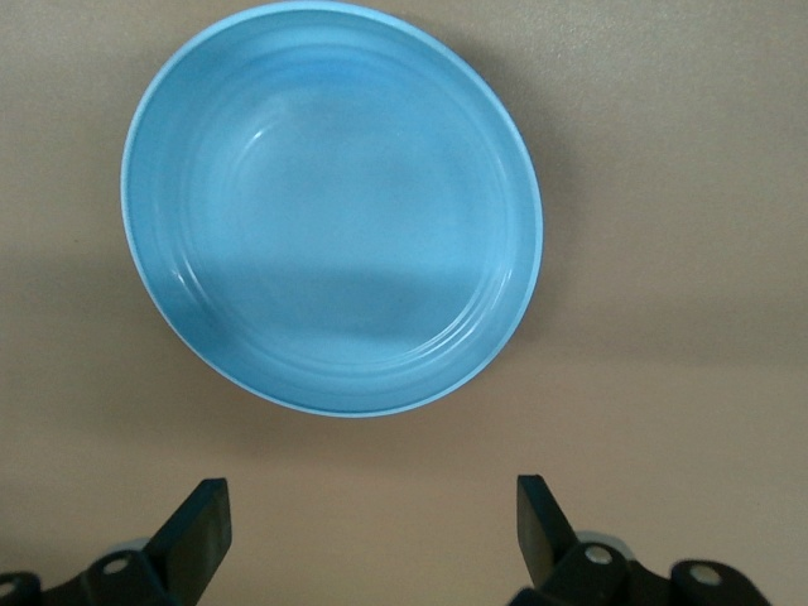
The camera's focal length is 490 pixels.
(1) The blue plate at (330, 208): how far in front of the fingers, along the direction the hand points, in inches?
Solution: 3.5 inches in the pointing direction.
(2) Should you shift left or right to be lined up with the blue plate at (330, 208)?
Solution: The blue plate at (330, 208)? left.
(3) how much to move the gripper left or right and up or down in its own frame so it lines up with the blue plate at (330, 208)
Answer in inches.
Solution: Shift 1.0 inches to the left and 3.8 inches up.
